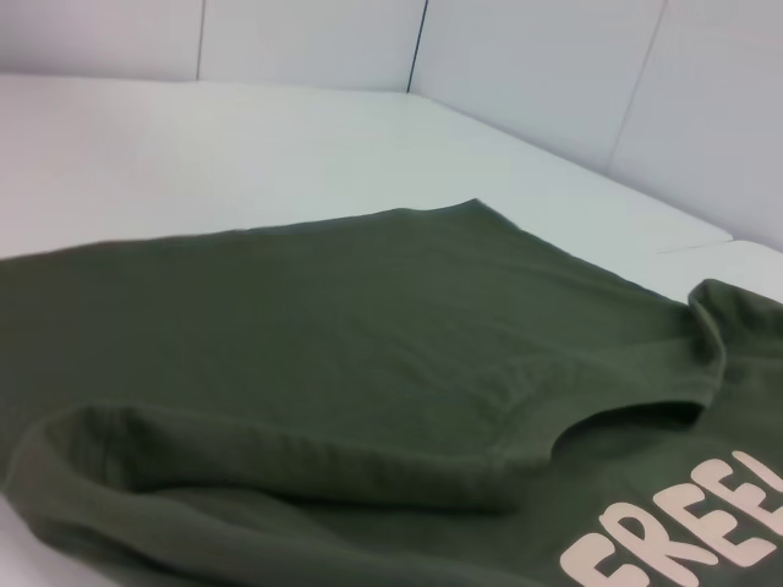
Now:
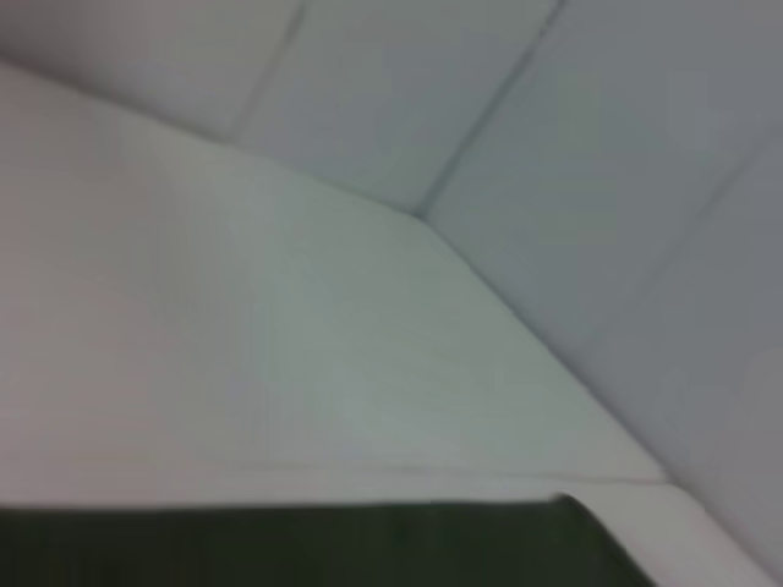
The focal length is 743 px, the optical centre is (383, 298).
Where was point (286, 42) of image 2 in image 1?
out of view
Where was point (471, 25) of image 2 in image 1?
out of view
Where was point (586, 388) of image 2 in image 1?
[629, 186]
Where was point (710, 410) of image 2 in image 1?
[754, 156]
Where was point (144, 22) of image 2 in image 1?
out of view
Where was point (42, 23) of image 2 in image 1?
out of view
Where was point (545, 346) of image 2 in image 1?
[576, 164]
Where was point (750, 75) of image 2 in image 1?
out of view
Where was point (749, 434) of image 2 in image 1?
out of view
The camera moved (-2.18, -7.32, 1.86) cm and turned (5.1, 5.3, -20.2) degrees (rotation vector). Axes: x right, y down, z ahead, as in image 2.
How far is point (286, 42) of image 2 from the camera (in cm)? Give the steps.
In image 1: out of view, so can't triangulate
Depth by eye ≈ 90.4 cm
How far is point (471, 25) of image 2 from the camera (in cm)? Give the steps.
In image 1: out of view, so can't triangulate
Depth by eye ≈ 102.4 cm
